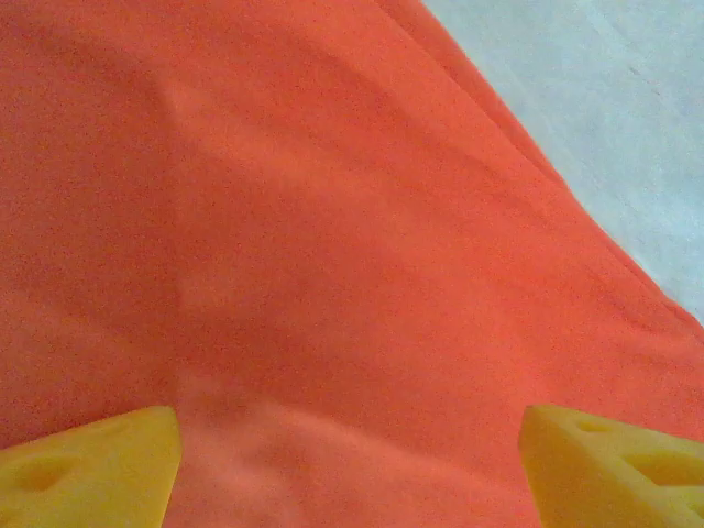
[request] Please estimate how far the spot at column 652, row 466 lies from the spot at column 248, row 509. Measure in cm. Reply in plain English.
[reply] The 3D distance between the spot at column 652, row 466 and the spot at column 248, row 509 comes to 9.1 cm.
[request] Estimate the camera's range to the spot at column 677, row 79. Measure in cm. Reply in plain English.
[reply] The range from the camera to the spot at column 677, row 79 is 16.2 cm.
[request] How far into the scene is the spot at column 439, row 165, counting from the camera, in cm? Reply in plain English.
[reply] The camera sees the spot at column 439, row 165 at a depth of 11.9 cm.
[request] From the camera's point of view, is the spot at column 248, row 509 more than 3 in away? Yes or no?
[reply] Yes.
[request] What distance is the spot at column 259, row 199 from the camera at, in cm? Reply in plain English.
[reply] Measured from the camera, the spot at column 259, row 199 is 9.9 cm away.
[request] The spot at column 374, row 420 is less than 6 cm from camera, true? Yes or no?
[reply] No.
